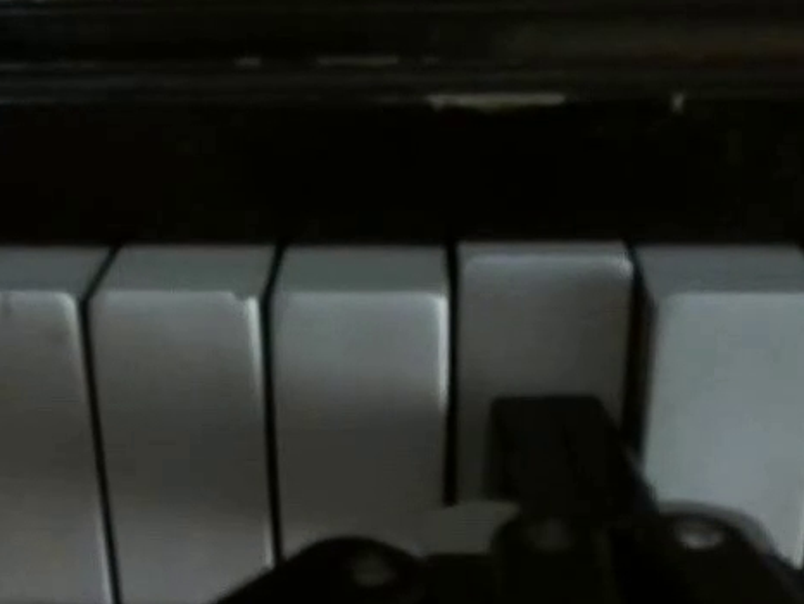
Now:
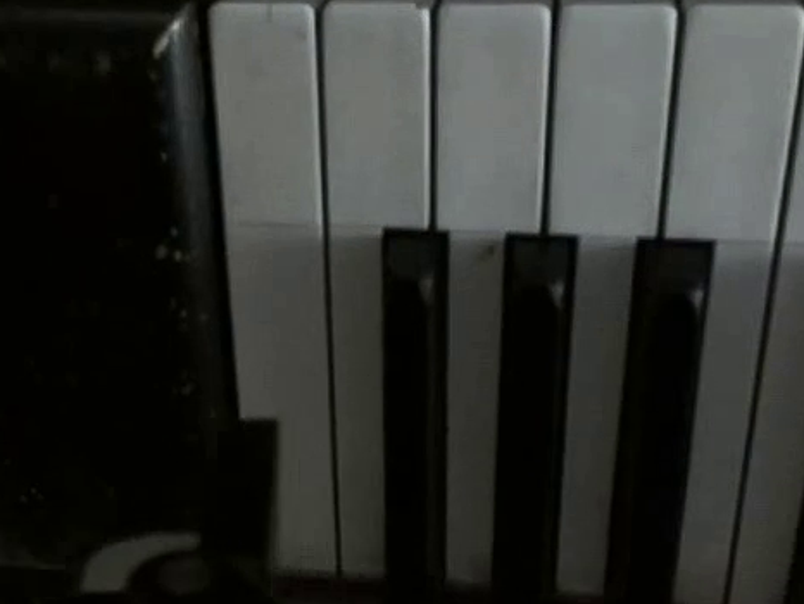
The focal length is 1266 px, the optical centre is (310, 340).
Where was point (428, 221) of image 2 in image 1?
hidden
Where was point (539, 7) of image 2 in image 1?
[428, 295]
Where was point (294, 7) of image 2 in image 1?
[44, 296]
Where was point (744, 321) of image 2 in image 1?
out of view
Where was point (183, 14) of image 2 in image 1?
out of view
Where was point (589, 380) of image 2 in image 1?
out of view
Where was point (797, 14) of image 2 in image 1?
out of view
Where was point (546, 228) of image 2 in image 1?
hidden
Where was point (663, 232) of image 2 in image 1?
out of view
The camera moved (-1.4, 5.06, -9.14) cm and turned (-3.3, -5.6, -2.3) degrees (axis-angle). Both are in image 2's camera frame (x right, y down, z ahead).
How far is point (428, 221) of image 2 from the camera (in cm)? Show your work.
In image 1: hidden, so can't triangulate
Estimated depth ≈ 26.8 cm
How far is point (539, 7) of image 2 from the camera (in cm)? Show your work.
In image 1: (428, 295)
Lens distortion: small
With the camera's turn undone = (428, 295) rotated by (3.3, 5.6, 2.3) degrees = (558, 228)
Shift in y = 228 − 7 = 221 px
Pixels from centre = 228 − 340 = -112 px
Depth = (focal length × move down − pixels from centre × move ahead) / shift = (1266 × 5.06 − (-112) × (-9.14)) / 221 = (6405.96 − 1023.68) / 221 = 5382.28 / 221 = 24.4 cm
